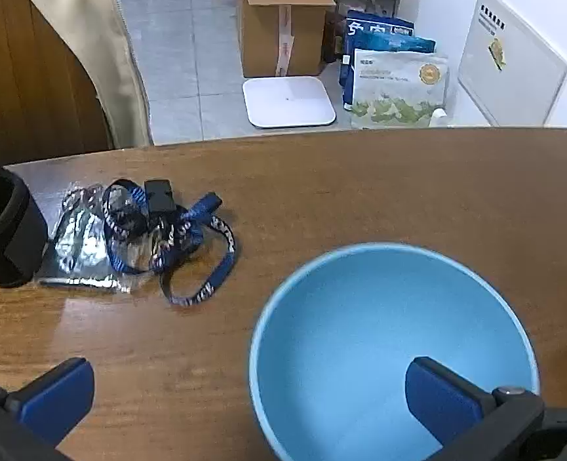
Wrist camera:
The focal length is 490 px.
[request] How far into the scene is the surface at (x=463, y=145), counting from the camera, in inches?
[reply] The surface at (x=463, y=145) sits about 17.9 in away.
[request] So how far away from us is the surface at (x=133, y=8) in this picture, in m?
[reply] Its depth is about 2.334 m.
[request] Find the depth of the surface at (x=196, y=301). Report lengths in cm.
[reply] 32.5 cm or so.
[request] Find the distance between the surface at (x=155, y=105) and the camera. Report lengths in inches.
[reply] 68.7 in from the camera.
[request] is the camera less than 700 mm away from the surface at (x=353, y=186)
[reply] yes
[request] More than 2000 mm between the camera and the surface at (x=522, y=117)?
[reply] no
